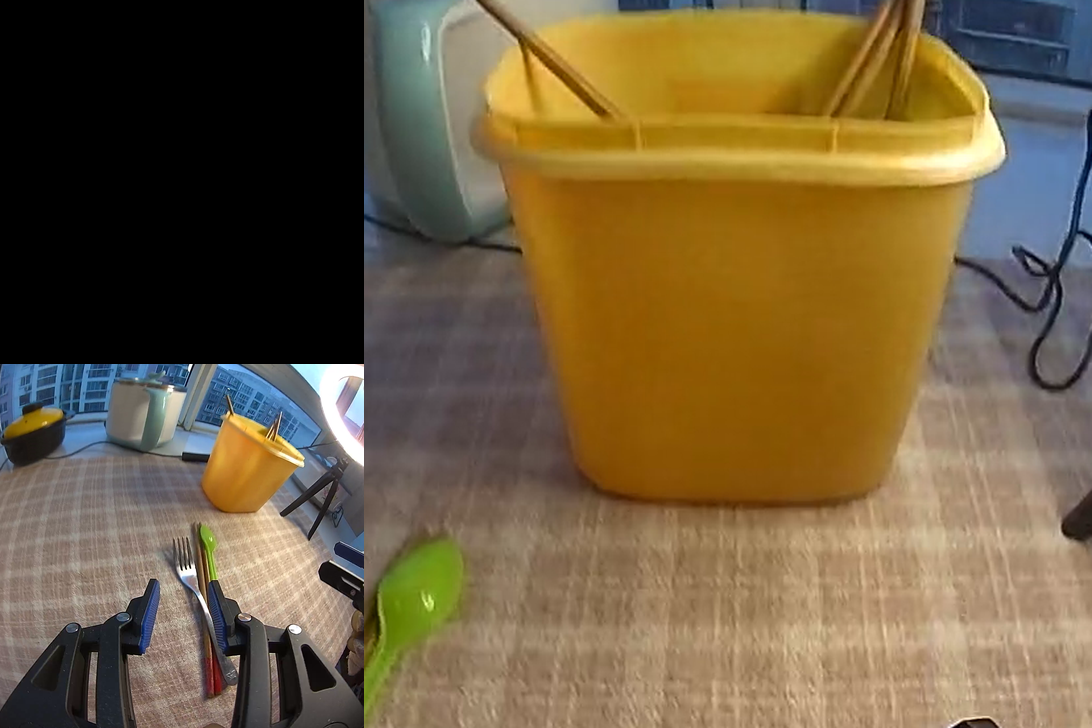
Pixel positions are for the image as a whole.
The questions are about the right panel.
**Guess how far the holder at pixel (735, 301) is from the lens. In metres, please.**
Roughly 0.218 metres.

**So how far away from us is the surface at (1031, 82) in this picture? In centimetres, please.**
Roughly 61.1 centimetres.

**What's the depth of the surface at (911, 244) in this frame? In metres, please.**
Roughly 0.210 metres.

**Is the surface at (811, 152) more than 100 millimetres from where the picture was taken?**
Yes.

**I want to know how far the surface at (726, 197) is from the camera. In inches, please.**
Roughly 7.7 inches.

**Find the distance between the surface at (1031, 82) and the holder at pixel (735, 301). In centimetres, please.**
Roughly 51.6 centimetres.

